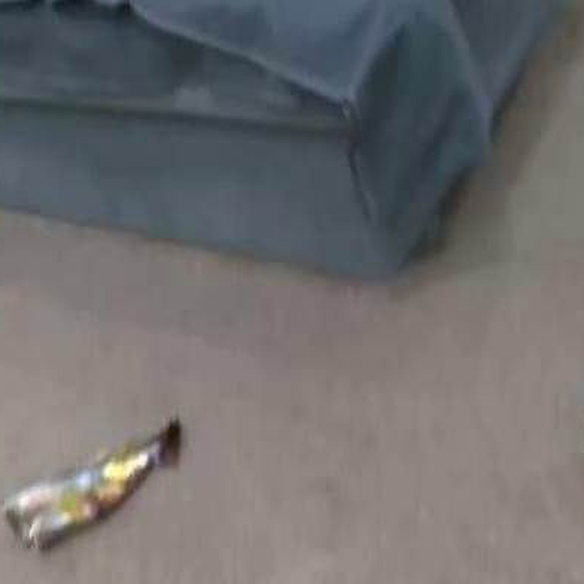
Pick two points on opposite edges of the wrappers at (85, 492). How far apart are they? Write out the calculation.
Physical size ≈ 19.9 cm
Edge pixels: (12, 529), (180, 445)
Size in the image = √((180 − 12)² + (529 − 445)²) = 188 px
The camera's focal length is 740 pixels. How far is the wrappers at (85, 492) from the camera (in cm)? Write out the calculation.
Depth = focal length × physical size ÷ size in the image = 740 × 19.9 ÷ 188 = 78.3 cm
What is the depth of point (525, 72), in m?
1.256
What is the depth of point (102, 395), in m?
0.951
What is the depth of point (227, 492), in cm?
79.2
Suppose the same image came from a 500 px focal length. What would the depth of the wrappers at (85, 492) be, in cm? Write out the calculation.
Depth = focal length × physical size ÷ size in the image = 500 × 19.9 ÷ 188 = 52.9 cm
